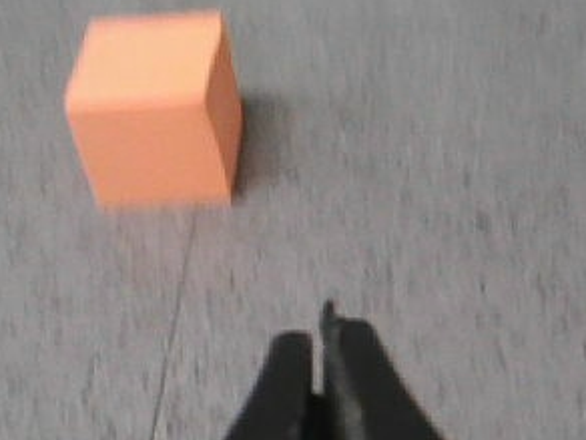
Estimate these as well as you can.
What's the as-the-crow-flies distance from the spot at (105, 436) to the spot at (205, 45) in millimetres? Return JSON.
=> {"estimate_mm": 166}
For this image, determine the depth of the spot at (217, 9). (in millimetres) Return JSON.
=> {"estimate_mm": 549}
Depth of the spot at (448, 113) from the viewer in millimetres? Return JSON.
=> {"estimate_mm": 464}
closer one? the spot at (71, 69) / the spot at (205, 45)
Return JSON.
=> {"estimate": "spot at (205, 45)"}
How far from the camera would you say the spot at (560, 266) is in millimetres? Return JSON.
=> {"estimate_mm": 393}
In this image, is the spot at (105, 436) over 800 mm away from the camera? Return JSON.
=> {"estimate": false}
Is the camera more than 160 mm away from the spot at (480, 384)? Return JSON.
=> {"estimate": true}
